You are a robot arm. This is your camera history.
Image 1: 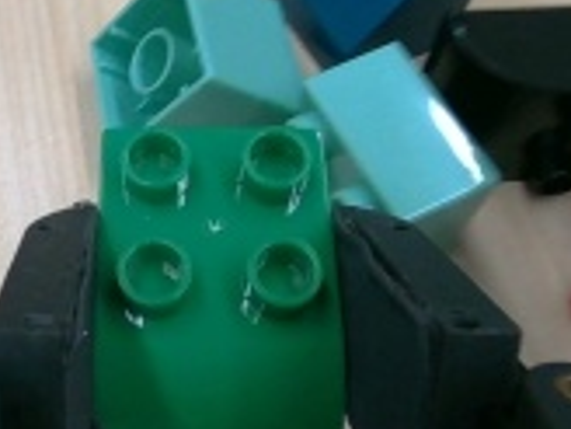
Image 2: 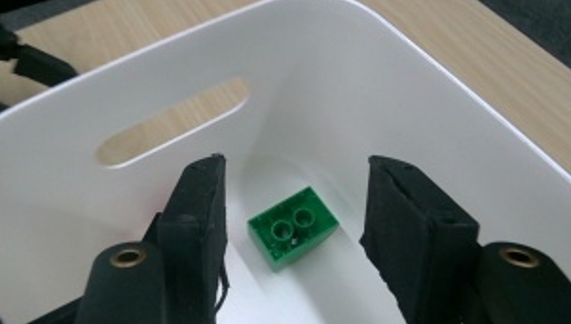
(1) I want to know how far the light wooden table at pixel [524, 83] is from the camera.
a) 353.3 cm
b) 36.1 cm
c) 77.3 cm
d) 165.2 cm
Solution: b)
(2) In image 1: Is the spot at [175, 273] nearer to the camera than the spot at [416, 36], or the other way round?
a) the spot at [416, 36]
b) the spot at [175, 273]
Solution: b)
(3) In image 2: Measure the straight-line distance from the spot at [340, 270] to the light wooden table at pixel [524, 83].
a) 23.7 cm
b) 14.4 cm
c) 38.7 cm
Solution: a)
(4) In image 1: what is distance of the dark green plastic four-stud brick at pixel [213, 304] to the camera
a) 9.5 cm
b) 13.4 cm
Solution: a)
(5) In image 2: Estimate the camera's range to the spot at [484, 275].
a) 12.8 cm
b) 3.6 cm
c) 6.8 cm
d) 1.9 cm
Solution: c)
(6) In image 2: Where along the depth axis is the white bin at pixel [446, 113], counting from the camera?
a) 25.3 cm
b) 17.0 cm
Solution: b)
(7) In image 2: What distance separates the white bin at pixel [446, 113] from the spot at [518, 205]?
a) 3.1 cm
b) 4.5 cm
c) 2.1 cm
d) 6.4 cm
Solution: b)
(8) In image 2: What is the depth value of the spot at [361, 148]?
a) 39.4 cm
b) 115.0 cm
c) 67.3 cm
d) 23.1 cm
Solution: d)
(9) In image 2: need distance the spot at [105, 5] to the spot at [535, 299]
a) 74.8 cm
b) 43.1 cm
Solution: b)
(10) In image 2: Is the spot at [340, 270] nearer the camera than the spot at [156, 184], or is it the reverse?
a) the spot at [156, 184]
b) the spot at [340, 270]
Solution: a)
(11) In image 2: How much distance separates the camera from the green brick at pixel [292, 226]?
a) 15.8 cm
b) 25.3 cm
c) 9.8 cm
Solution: b)
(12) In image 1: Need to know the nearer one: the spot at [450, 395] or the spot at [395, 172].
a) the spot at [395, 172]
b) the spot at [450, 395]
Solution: b)
